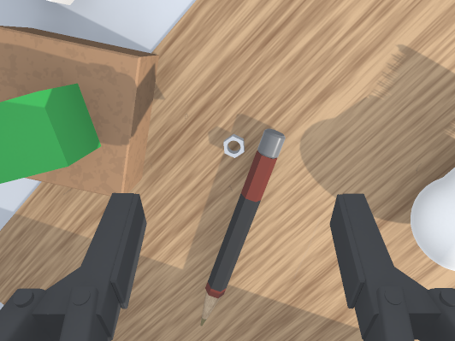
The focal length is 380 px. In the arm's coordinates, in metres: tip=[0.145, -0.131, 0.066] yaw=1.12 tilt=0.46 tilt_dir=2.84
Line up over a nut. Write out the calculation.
Nut: pixel (231, 151)
Where the gripper would land: (247, 161)
Error right in the image ≈ -0.008 m
Error up in the image ≈ 0.006 m
Image right, in the arm's axes = (cos(yaw), sin(yaw)) = (cos(1.12), sin(1.12)) = (0.436, 0.900)
Image up, in the arm's axes = (-sin(yaw), cos(yaw)) = (-0.900, 0.436)
Move = error right · image right + error up · image up = -0.008 · (0.436, 0.900) + 0.006 · (-0.900, 0.436) = (-0.009, -0.005) m
Target = tip + move = (0.145, -0.131) + (-0.009, -0.005) = (0.136, -0.136) m
Length of the move = √((-0.009)² + (-0.005)²) = 0.010 m
Lined up before the move (within 0.02 m)? 0.010 < 0.02, so yes
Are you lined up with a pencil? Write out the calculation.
Pencil: pixel (242, 218)
Where the gripper would land: (247, 161)
Error right in the image ≈ -0.002 m
Error up in the image ≈ -0.026 m
Image right, in the arm's axes = (cos(yaw), sin(yaw)) = (cos(1.12), sin(1.12)) = (0.436, 0.900)
Image up, in the arm's axes = (-sin(yaw), cos(yaw)) = (-0.900, 0.436)
Move = error right · image right + error up · image up = -0.002 · (0.436, 0.900) + (-0.026) · (-0.900, 0.436) = (0.023, -0.013) m
Target = tip + move = (0.145, -0.131) + (0.023, -0.013) = (0.168, -0.144) m
Length of the move = √(0.023² + (-0.013)²) = 0.026 m
Lined up (within 0.02 m)? 0.026 ≥ 0.02, so no
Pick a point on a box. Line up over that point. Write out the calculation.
Box: pixel (103, 91)
Where the gripper would land: (247, 161)
Error right in the image ≈ -0.059 m
Error up in the image ≈ 0.038 m
Image right, in the arm's axes = (cos(yaw), sin(yaw)) = (cos(1.12), sin(1.12)) = (0.436, 0.900)
Image up, in the arm's axes = (-sin(yaw), cos(yaw)) = (-0.900, 0.436)
Move = error right · image right + error up · image up = -0.059 · (0.436, 0.900) + 0.038 · (-0.900, 0.436) = (-0.060, -0.037) m
Target = tip + move = (0.145, -0.131) + (-0.060, -0.037) = (0.085, -0.168) m
Length of the move = √((-0.060)² + (-0.037)²) = 0.070 m
Lined up before the move (within 0.02 m)? 0.070 ≥ 0.02, so no
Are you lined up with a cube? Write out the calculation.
Cube: pixel (36, 132)
Where the gripper would land: (247, 161)
Error right in the image ≈ -0.072 m
Error up in the image ≈ 0.027 m
Image right, in the arm's axes = (cos(yaw), sin(yaw)) = (cos(1.12), sin(1.12)) = (0.436, 0.900)
Image up, in the arm's axes = (-sin(yaw), cos(yaw)) = (-0.900, 0.436)
Move = error right · image right + error up · image up = -0.072 · (0.436, 0.900) + 0.027 · (-0.900, 0.436) = (-0.056, -0.053) m
Target = tip + move = (0.145, -0.131) + (-0.056, -0.053) = (0.089, -0.184) m
Length of the move = √((-0.056)² + (-0.053)²) = 0.077 m
Lined up (within 0.02 m)? 0.077 ≥ 0.02, so no
